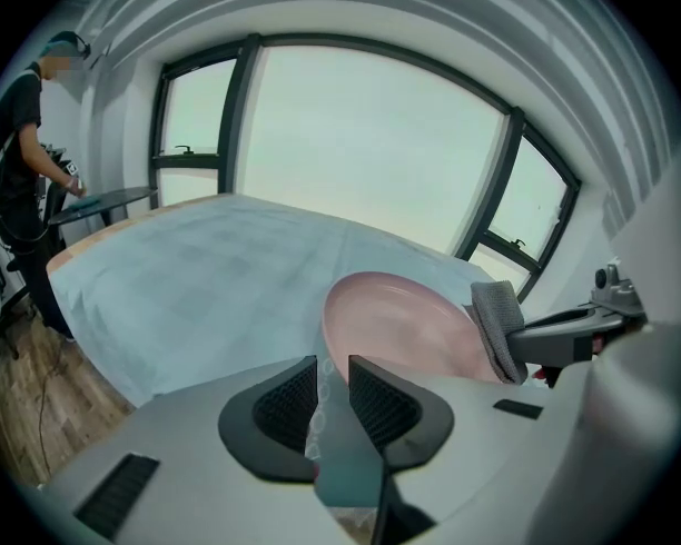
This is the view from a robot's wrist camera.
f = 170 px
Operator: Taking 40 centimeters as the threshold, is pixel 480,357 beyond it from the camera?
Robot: no
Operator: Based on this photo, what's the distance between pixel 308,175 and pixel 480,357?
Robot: 108.9 centimeters
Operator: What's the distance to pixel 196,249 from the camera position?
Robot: 25.7 centimeters
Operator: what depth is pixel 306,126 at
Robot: 77.1 centimeters
